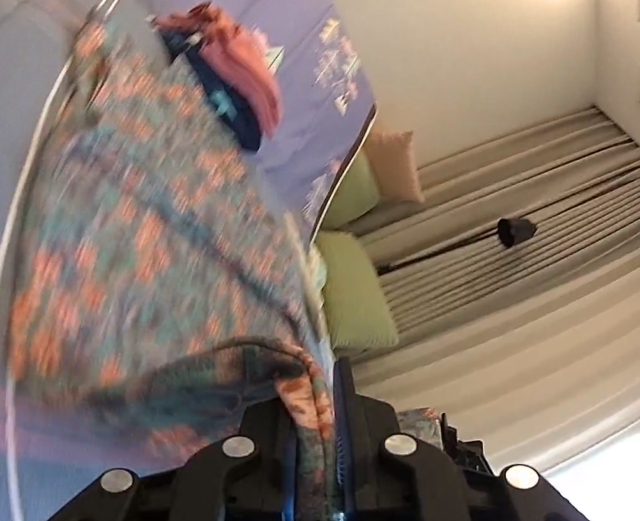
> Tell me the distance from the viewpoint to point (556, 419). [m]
1.249m
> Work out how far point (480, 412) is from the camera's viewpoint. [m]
1.390m
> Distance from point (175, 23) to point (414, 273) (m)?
1.442m
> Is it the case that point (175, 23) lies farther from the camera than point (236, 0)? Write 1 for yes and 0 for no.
0
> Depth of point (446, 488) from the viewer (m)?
0.061m
